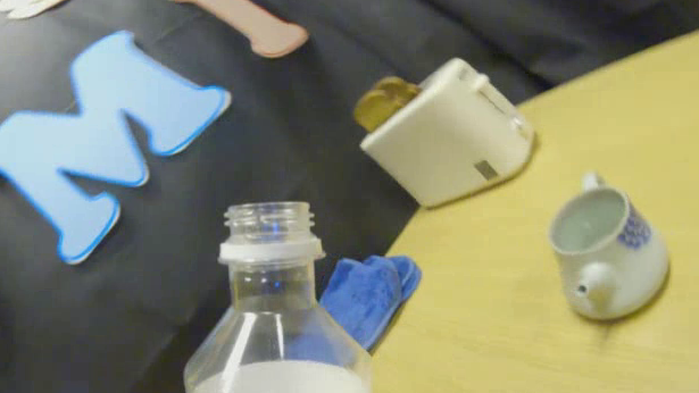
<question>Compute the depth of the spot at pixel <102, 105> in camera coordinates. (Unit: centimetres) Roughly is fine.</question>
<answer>That's 48 centimetres.</answer>
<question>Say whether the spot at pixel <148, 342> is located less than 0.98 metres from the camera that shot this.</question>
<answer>yep</answer>
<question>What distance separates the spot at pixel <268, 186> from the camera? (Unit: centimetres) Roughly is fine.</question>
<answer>About 55 centimetres from the camera.</answer>
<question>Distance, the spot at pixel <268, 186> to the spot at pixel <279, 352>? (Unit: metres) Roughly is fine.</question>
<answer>Best guess: 0.48 metres.</answer>
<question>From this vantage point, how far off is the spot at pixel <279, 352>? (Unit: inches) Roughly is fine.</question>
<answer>Depth: 4 inches.</answer>
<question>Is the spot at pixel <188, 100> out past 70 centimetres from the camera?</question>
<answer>nope</answer>
